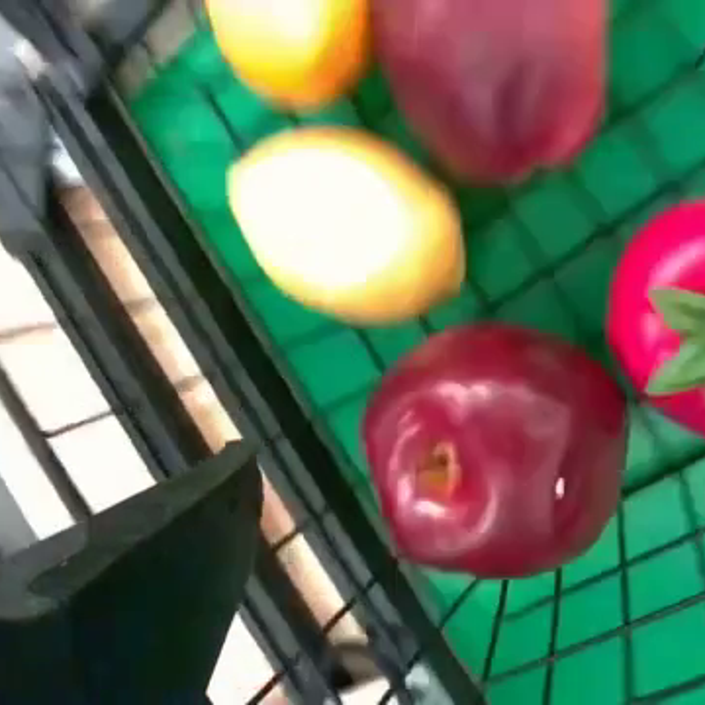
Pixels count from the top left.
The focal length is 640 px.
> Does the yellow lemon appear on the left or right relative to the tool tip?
left
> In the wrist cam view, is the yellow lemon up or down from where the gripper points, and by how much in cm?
up 2.9 centimeters
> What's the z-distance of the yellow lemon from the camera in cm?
about 18.6 centimeters
